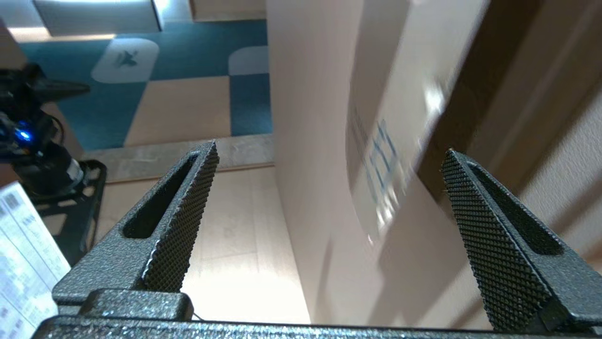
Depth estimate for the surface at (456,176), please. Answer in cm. 10.5 cm
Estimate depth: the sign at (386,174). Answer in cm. 26.8 cm
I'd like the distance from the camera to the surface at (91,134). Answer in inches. 61.6 in
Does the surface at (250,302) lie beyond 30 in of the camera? yes
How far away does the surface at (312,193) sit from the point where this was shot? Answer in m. 0.608 m
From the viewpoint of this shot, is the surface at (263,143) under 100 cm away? no
